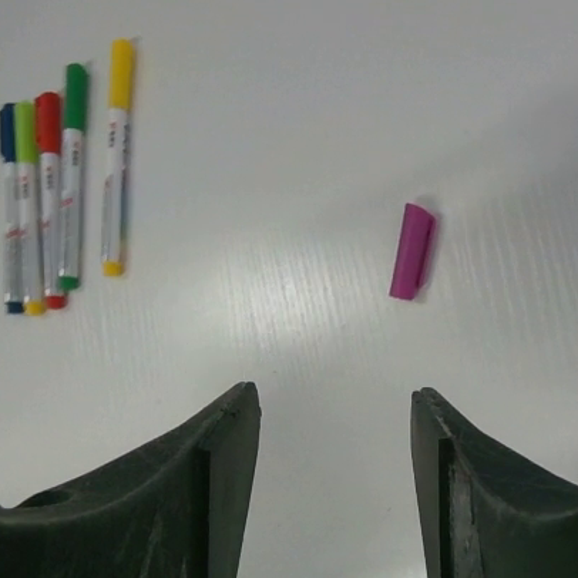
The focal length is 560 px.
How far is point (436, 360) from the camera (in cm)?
24.5
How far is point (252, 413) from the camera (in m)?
0.144
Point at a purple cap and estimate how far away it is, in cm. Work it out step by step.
Position in the image: (417, 232)
Edges: (405, 299), (421, 208)
Size in the image = √((421 − 405)² + (299 − 208)²) = 92 px
Real size ≈ 4.0 cm
Depth = focal length × real size ÷ size in the image = 560 × 4.0 ÷ 92 = 24.3 cm
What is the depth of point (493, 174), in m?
0.240
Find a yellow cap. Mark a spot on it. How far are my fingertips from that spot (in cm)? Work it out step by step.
Where the fingertips would meet: at (345, 392), depth ≈ 14.9 cm
Yellow cap: at (123, 47), depth ≈ 33.1 cm
Ahead = object depth − fingertip depth = 33.1 − 14.9 = 18.2 cm
Right of the fingertips ≈ -13.6 cm
Down from the fingertips ≈ -18.5 cm
Straight-line distance = √(ahead² + right² + down²) = √(18.2² + (-13.6)² + (-18.5)²) = 29.3 cm
